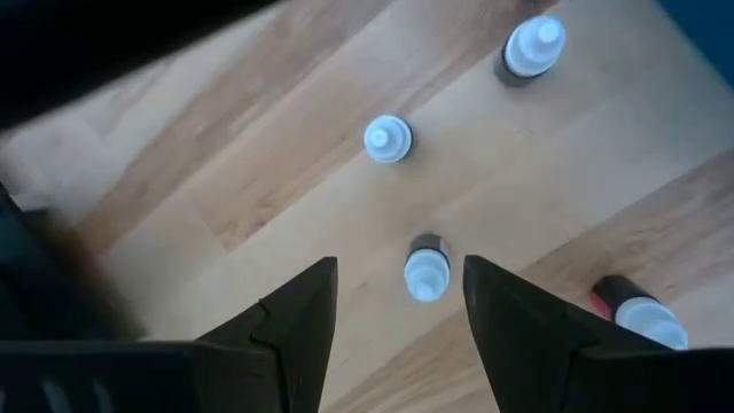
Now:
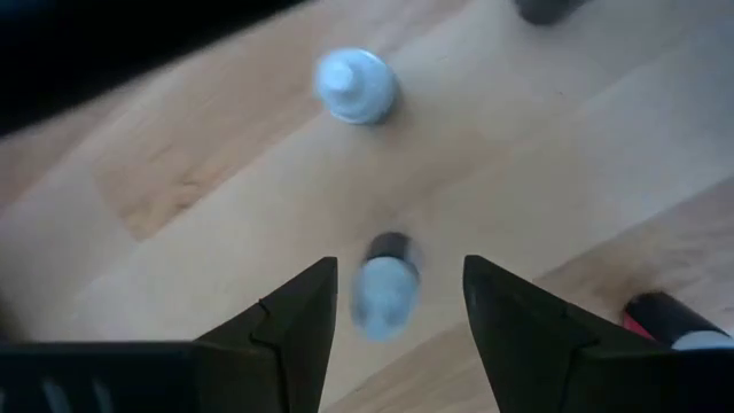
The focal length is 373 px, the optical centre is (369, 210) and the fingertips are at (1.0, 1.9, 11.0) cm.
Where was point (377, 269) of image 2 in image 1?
[420, 257]
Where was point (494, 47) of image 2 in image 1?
[484, 104]
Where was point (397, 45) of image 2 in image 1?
[412, 105]
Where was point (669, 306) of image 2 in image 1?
[625, 286]
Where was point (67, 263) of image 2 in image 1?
[172, 270]
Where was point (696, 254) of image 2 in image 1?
[643, 244]
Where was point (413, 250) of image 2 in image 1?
[443, 244]
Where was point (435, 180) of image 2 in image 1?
[450, 196]
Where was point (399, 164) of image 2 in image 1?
[422, 187]
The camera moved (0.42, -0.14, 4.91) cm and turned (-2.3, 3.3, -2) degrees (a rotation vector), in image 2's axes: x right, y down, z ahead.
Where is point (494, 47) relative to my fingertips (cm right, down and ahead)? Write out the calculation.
Same point in image 1: (484, 104)
Lens distortion: small
Without the rotation = (484, 104) rotated by (2.3, -3.3, 2) degrees = (466, 93)
Shift in y = 93 − 47 = 46 px
Pixels from centre = 93 − 210 = -117 px
Depth = (focal length × move down − pixels from centre × move ahead) ÷ shift = (373 × (-0.14) − (-117) × 4.91) ÷ 46 = (-52.22 − (-574.47)) ÷ 46 = 522.25 ÷ 46 = 11.4 cm
Right of the camera = (x − centre x) × depth ÷ focal length = (494 − 369) × 11.4 ÷ 373 = 3.8 cm
Down from the camera = (y − centre y) × depth ÷ focal length = (47 − 210) × 11.4 ÷ 373 = -5.0 cm
Offset = (right, down, depth) − fingertips = (3.8, -5.0, 11.4) − (1.0, 1.9, 11.0) = (2.8, -6.9, 0.4) cm
Would the fingertips close on that exact spot? no
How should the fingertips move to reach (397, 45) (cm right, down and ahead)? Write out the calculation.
Same point in image 1: (412, 105)
Lens distortion: small
Without the rotation = (412, 105) rotated by (2.3, -3.3, 2) degrees = (395, 90)
Shift in y = 90 − 45 = 45 px
Pixels from centre = 90 − 210 = -120 px
Depth = (focal length × move down − pixels from centre × move ahead) ÷ shift = (373 × (-0.14) − (-120) × 4.91) ÷ 45 = (-52.22 − (-589.2)) ÷ 45 = 536.98 ÷ 45 = 11.9 cm
Right of the camera = (x − centre x) × depth ÷ focal length = (397 − 369) × 11.9 ÷ 373 = 0.9 cm
Down from the camera = (y − centre y) × depth ÷ focal length = (45 − 210) × 11.9 ÷ 373 = -5.3 cm
Offset = (right, down, depth) − fingertips = (0.9, -5.3, 11.9) − (1.0, 1.9, 11.0) = (-0.1, -7.2, 0.9) cm
Would the fingertips close on that exact spot? no
